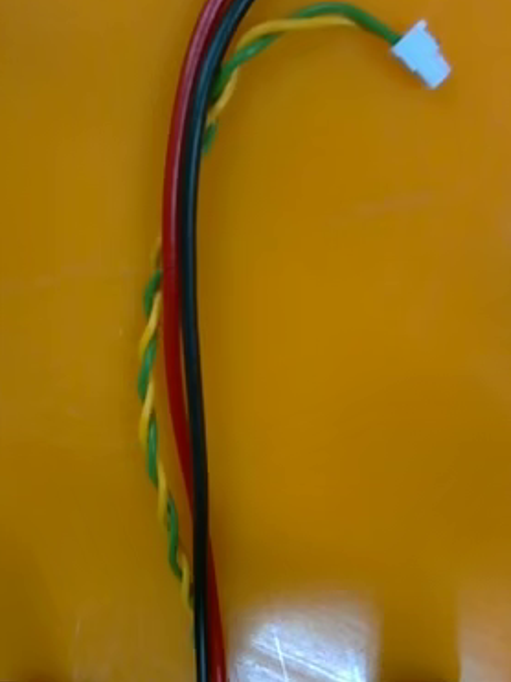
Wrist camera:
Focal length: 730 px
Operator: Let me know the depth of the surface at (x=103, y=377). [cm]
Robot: 8.7
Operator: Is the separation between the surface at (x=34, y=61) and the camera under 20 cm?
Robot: Yes.
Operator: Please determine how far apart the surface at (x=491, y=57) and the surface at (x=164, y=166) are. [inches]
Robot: 1.4
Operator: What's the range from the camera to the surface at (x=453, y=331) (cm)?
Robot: 8.5
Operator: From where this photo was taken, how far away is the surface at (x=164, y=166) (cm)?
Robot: 7.9
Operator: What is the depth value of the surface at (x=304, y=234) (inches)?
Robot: 3.2
